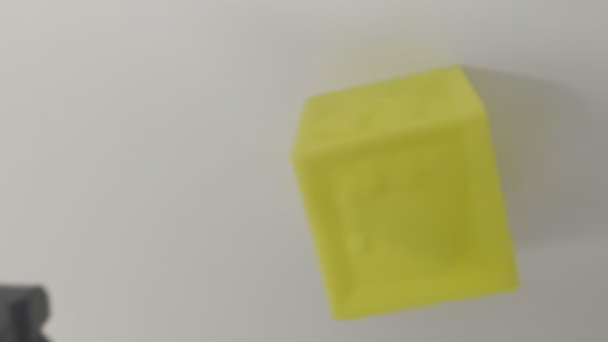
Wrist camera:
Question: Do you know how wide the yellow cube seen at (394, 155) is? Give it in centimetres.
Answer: 5 centimetres.

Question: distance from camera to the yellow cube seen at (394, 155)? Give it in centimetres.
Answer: 21 centimetres.

